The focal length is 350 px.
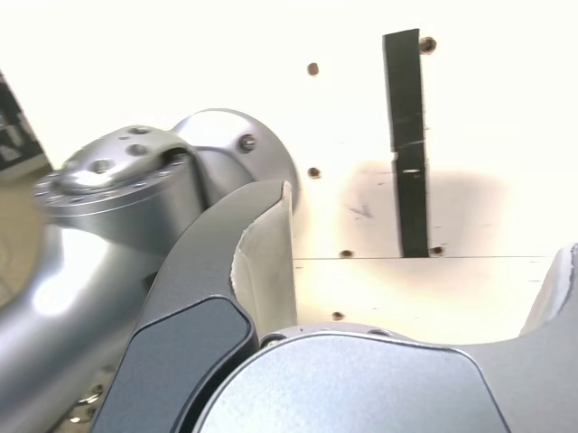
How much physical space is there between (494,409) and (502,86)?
193 mm

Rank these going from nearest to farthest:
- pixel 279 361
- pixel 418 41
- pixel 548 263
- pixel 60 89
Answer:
pixel 279 361 → pixel 418 41 → pixel 548 263 → pixel 60 89

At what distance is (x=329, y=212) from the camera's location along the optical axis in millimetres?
256

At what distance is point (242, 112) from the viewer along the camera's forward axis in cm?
23.3

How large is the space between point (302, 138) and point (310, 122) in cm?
1.2

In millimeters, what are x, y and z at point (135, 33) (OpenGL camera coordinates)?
(-97, 118, -225)

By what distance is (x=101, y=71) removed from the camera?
244 millimetres

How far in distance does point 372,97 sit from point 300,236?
0.115 m

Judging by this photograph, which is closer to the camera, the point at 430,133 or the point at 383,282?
the point at 430,133

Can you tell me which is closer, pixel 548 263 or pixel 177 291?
pixel 177 291

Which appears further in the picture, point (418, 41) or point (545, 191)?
point (545, 191)

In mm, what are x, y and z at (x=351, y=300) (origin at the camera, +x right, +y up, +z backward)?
(55, -70, -294)

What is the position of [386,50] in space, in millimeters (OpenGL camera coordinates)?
(56, 93, -195)

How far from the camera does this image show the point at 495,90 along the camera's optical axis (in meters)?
0.191

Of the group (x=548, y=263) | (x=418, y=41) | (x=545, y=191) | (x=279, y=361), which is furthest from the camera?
(x=548, y=263)

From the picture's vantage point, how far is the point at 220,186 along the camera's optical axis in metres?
0.220

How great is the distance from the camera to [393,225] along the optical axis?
248 mm

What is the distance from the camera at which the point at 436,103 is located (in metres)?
0.202

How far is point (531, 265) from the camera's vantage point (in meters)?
0.237

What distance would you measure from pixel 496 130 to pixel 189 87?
7.56 inches

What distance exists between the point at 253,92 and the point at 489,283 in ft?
0.700

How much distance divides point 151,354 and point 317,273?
23.1 cm

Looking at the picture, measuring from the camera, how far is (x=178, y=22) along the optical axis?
0.215m
